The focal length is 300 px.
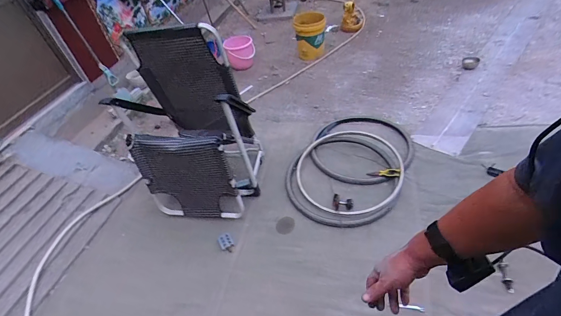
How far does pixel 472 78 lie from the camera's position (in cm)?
188.0

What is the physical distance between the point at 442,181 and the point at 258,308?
110.3 centimetres

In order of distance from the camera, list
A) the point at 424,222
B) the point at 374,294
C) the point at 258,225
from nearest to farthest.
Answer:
the point at 374,294 → the point at 424,222 → the point at 258,225

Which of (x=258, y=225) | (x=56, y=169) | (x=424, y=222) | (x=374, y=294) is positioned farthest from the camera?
(x=56, y=169)

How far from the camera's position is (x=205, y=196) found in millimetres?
1557

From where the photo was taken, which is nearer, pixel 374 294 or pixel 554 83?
pixel 374 294

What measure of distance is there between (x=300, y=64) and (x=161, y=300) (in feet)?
6.857

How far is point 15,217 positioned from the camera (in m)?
1.638

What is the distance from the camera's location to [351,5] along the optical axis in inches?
89.34

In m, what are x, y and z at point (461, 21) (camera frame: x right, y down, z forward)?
(1.283, -0.962, 2.126)

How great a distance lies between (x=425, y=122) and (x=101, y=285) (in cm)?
197.0

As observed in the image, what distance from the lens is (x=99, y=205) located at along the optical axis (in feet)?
5.966

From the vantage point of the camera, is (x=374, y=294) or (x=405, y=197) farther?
(x=405, y=197)

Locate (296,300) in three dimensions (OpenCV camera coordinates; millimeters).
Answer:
(71, 617, 1293)

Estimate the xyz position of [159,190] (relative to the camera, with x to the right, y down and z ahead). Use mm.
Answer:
(-634, 169, 1549)

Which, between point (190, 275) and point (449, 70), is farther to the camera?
point (449, 70)

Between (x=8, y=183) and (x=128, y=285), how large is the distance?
105.3cm

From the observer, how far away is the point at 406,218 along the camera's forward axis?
142.0 centimetres

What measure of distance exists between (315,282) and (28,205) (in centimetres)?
167.0

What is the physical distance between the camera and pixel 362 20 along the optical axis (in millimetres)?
2527

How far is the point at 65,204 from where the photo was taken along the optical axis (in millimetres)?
1775

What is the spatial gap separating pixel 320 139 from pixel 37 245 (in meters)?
1.684

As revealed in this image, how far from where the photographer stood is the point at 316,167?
5.726 feet
